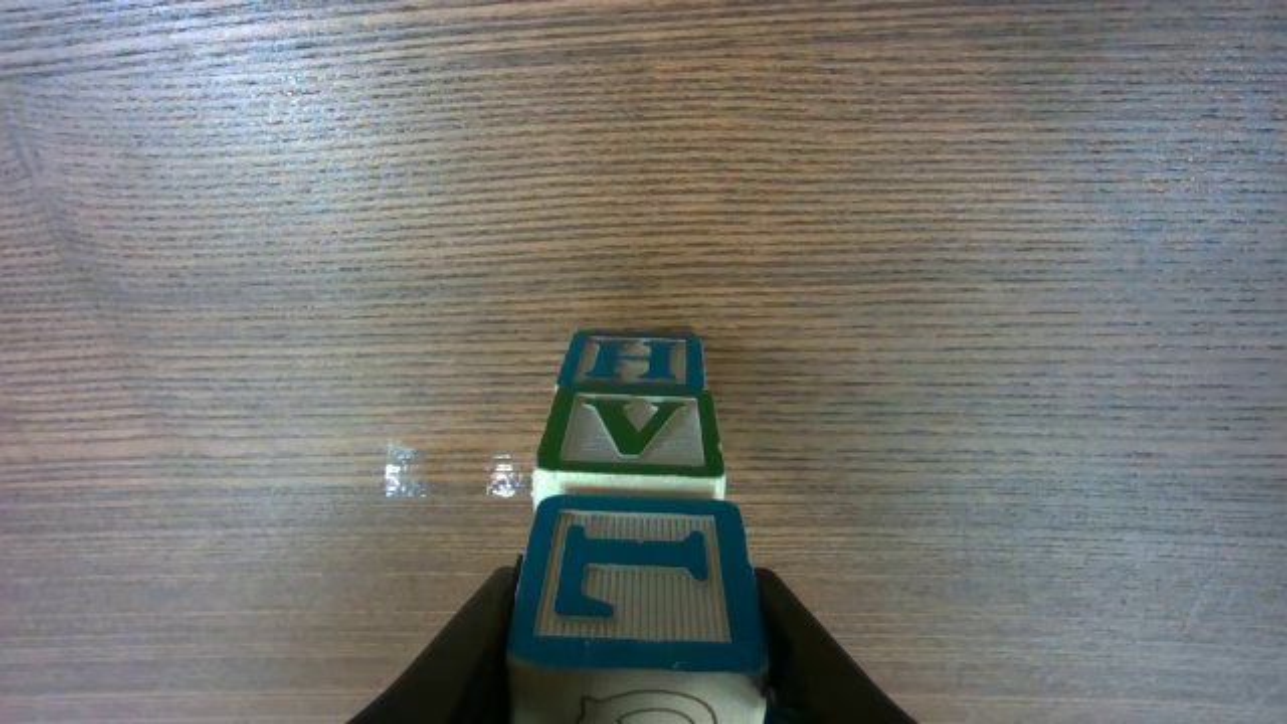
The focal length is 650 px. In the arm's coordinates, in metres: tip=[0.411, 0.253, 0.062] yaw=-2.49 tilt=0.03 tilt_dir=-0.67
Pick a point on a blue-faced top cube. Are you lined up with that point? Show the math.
Blue-faced top cube: pixel (650, 360)
Spot straight below the gripper: (640, 388)
Gap right in the image ≈ 0.002 m
Gap up in the image ≈ 0.016 m
Image right, in the arm's axes = (cos(yaw), sin(yaw)) = (cos(-2.49), sin(-2.49)) = (-0.795, -0.606)
Image up, in the arm's axes = (-sin(yaw), cos(yaw)) = (0.606, -0.795)
Move = gap right · image right + gap up · image up = 0.002 · (-0.795, -0.606) + 0.016 · (0.606, -0.795) = (0.008, -0.014) m
New position = tip + move = (0.411, 0.253) + (0.008, -0.014) = (0.419, 0.239) m
Distance to move = √(0.008² + (-0.014)²) = 0.016 m
Lined up (within 0.02 m)? 0.016 < 0.02, so yes
